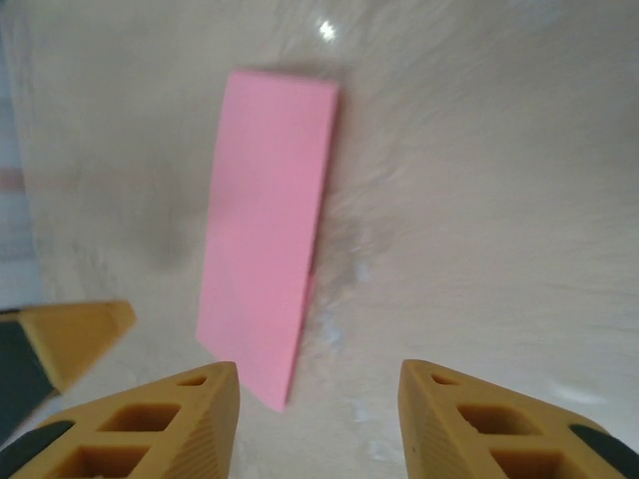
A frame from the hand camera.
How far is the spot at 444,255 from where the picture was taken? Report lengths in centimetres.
17.2 centimetres
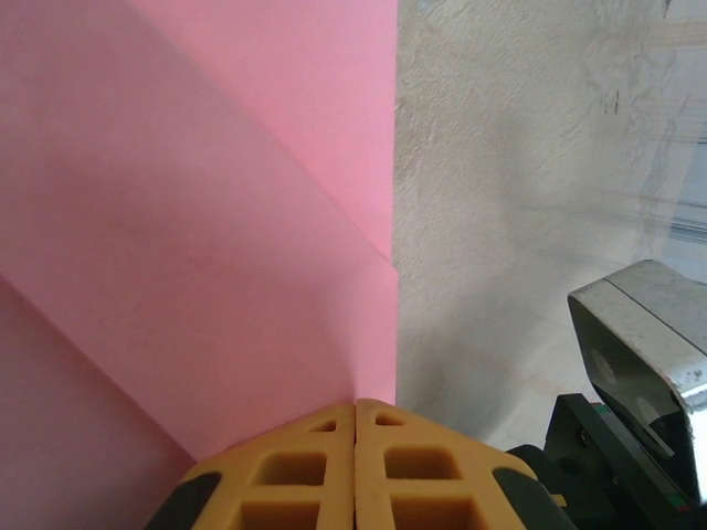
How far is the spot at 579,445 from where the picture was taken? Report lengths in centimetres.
14.2 centimetres
